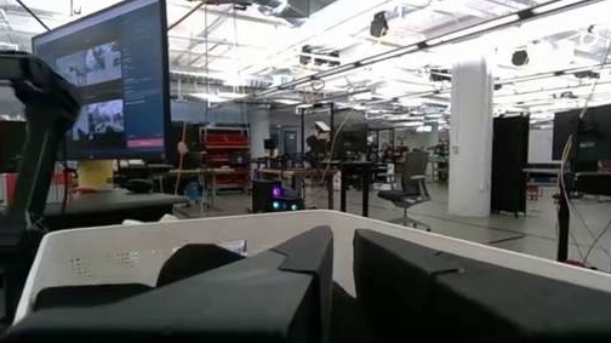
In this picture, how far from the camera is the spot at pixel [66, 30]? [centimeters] 120.2
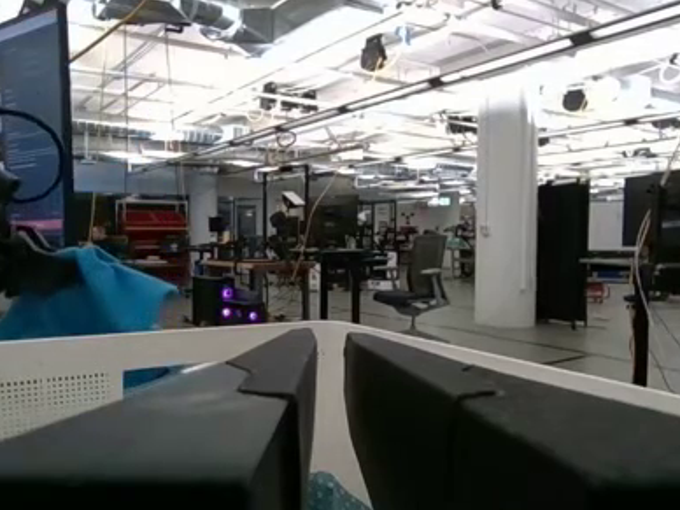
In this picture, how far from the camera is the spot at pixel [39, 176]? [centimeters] 97.4
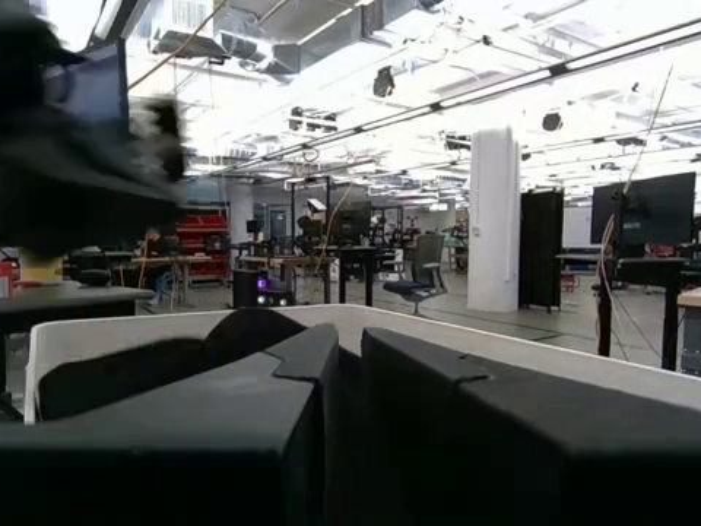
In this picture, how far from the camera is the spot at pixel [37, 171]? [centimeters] 19.3
